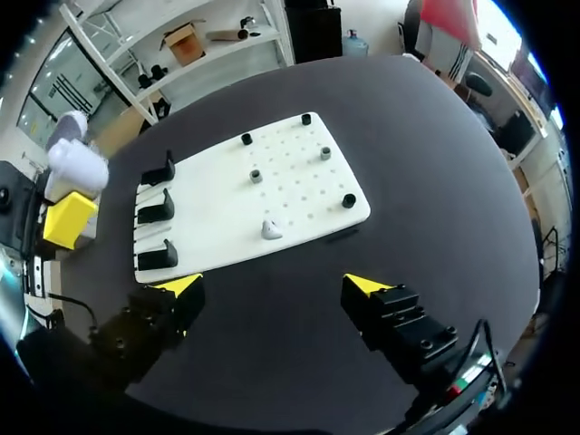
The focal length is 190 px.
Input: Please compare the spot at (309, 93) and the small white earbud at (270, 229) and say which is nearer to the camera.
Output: small white earbud at (270, 229)
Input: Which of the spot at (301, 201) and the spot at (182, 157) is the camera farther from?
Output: spot at (182, 157)
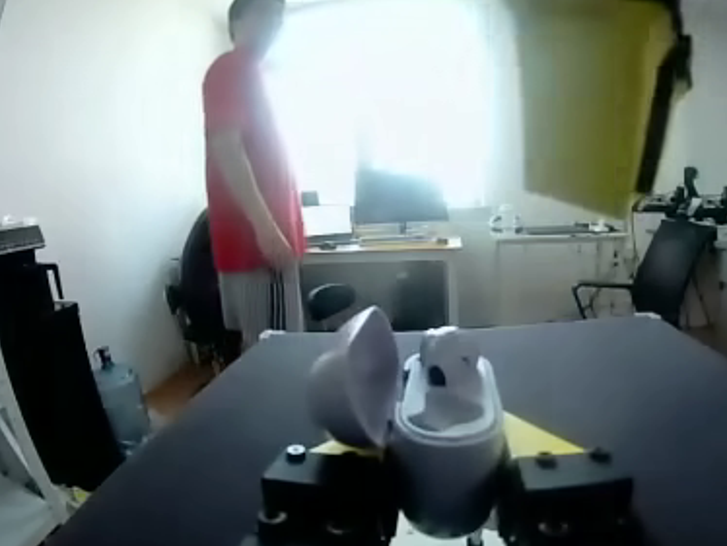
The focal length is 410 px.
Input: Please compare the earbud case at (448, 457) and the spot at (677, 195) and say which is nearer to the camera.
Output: earbud case at (448, 457)
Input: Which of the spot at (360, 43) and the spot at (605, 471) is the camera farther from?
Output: spot at (360, 43)
